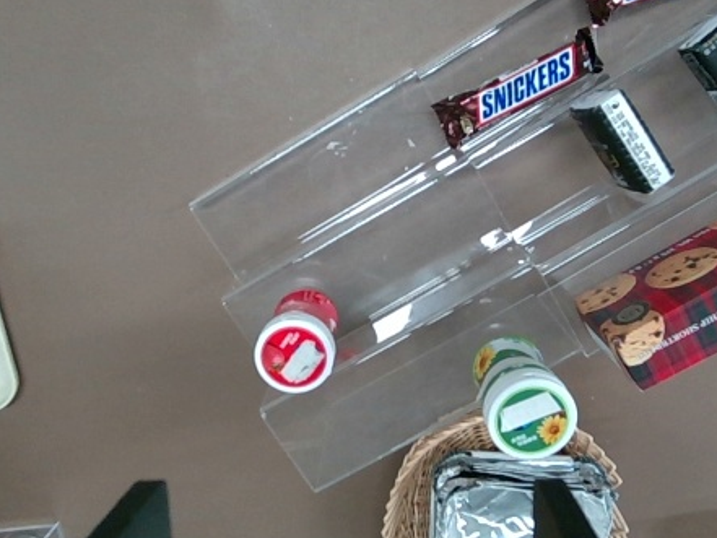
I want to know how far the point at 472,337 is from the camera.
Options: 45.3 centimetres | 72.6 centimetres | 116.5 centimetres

45.3 centimetres

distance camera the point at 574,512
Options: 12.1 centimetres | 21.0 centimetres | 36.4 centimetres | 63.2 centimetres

12.1 centimetres

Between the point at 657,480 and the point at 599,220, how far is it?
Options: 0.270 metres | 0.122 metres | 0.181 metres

0.270 metres

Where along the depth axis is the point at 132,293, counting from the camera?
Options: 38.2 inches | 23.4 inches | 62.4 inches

23.4 inches

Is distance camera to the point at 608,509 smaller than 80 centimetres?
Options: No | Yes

Yes

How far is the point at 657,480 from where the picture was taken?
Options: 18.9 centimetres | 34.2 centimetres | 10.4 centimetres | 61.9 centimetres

61.9 centimetres

